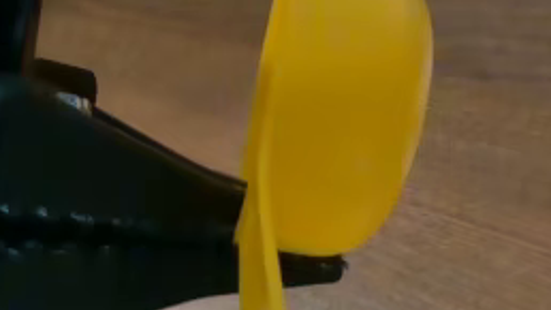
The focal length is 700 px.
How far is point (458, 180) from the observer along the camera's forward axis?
304 millimetres

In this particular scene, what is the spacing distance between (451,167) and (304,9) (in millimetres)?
203

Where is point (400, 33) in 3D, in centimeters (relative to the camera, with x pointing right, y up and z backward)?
(2.1, 2.1, -12.3)

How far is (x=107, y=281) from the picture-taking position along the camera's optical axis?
4.63 inches

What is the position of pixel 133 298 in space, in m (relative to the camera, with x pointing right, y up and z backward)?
(-0.025, -0.025, -0.120)

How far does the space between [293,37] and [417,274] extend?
0.655 ft

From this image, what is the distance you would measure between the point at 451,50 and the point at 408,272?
0.348 feet

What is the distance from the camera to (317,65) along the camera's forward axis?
0.119m

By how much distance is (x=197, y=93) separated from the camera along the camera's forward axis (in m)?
0.411

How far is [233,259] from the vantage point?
0.426ft

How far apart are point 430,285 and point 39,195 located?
215 millimetres

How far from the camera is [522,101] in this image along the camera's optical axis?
0.996 ft

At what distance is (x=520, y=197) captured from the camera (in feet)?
0.944

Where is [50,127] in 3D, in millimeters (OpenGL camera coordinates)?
(-37, 5, -110)

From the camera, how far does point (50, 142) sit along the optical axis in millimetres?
110

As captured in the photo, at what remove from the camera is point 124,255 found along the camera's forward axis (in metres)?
0.119
